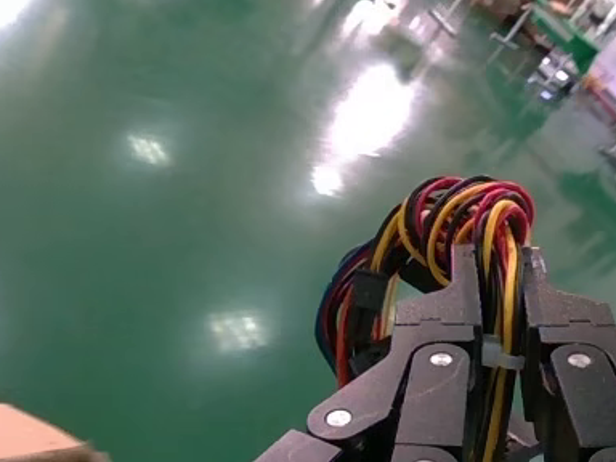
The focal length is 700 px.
Prompt: distance camera the surface at (570, 350)
In cm, please. Answer in a sentence.
Response: The image puts the surface at (570, 350) at a depth of 11 centimeters.

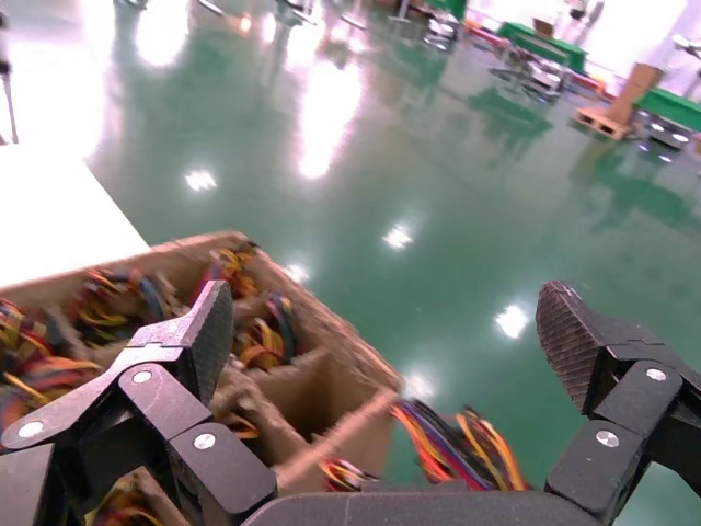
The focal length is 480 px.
Prompt: distance camera the surface at (613, 459)
In cm, please. Answer in a sentence.
Response: The image puts the surface at (613, 459) at a depth of 8 centimeters.

